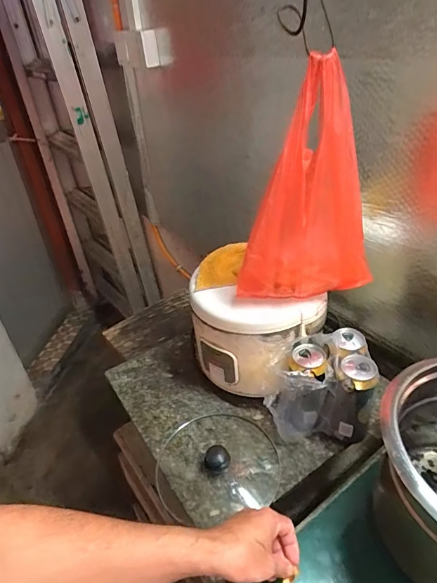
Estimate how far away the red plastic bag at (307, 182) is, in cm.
54.7
